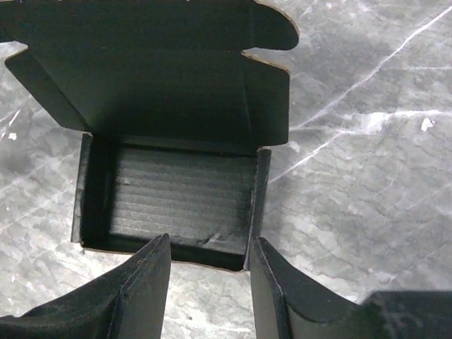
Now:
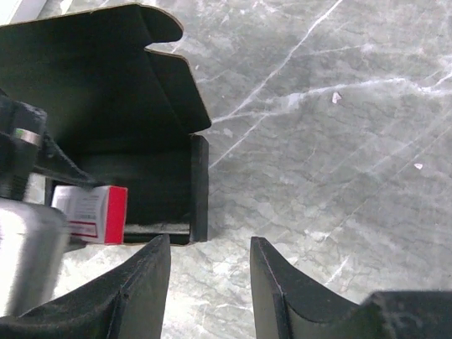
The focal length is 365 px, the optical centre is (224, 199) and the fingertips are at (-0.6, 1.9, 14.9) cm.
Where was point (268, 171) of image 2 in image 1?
[336, 197]
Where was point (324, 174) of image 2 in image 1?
[399, 210]
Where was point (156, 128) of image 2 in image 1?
[219, 135]
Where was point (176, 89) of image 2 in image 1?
[264, 100]
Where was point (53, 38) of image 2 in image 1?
[128, 22]
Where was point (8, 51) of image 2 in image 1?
[66, 29]
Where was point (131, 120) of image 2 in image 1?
[192, 123]
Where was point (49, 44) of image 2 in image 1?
[121, 29]
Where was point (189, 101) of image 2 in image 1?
[273, 115]
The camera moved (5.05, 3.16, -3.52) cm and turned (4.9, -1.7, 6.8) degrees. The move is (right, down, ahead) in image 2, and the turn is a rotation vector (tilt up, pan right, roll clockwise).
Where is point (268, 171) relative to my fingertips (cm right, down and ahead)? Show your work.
In image 1: (336, 197)
Lens distortion: small
Without the rotation = (336, 197) rotated by (-4.9, 1.7, -6.8) degrees = (349, 214)
Parallax in x = 349 − 268 = 81 px
Pixels from centre = 349 − 224 = 125 px
Depth = (focal length × move right − pixels from centre × move ahead) / parallax = (365 × 5.05 − 125 × (-3.52)) / 81 = (1843.25 − (-440)) / 81 = 2283.25 / 81 = 28.2 cm
Right of the camera = (x − centre x) × depth / focal length = (268 − 224) × 28.2 / 365 = 3.4 cm
Down from the camera = (y − centre y) × depth / focal length = (171 − 199) × 28.2 / 365 = -2.2 cm
Offset = (right, down, depth) − fingertips = (3.4, -2.2, 28.2) − (-0.6, 1.9, 14.9) = (4.0, -4.1, 13.3) cm
Between the fingers? no
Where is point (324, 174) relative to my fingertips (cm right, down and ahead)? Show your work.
In image 1: (399, 210)
Lens distortion: small
Without the rotation = (399, 210) rotated by (-4.9, 1.7, -6.8) degrees = (415, 220)
Parallax in x = 415 − 324 = 91 px
Pixels from centre = 415 − 224 = 191 px
Depth = (focal length × move right − pixels from centre × move ahead) / parallax = (365 × 5.05 − 191 × (-3.52)) / 91 = (1843.25 − (-672.32)) / 91 = 2515.57 / 91 = 27.6 cm
Right of the camera = (x − centre x) × depth / focal length = (324 − 224) × 27.6 / 365 = 7.6 cm
Down from the camera = (y − centre y) × depth / focal length = (174 − 199) × 27.6 / 365 = -1.9 cm
Offset = (right, down, depth) − fingertips = (7.6, -1.9, 27.6) − (-0.6, 1.9, 14.9) = (8.2, -3.8, 12.7) cm
Between the fingers? no
